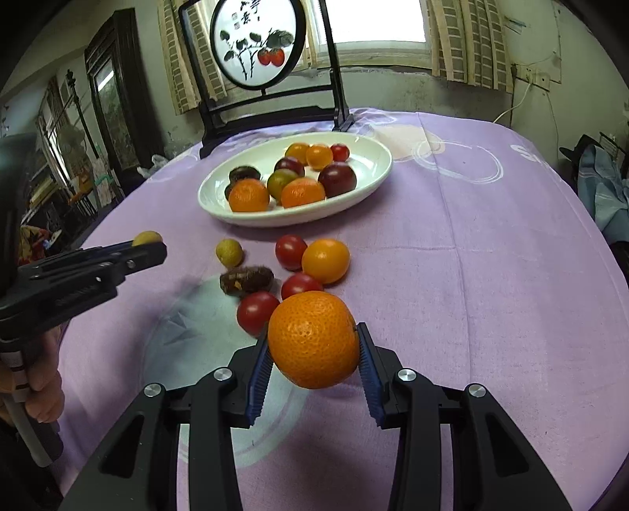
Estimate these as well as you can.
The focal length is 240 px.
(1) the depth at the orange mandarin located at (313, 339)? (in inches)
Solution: 3.5
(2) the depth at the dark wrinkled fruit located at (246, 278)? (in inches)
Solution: 6.5
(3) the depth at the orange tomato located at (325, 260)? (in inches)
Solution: 6.9
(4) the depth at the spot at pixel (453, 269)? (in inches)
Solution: 7.1
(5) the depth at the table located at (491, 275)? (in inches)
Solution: 6.5
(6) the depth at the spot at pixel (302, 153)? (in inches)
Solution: 12.6
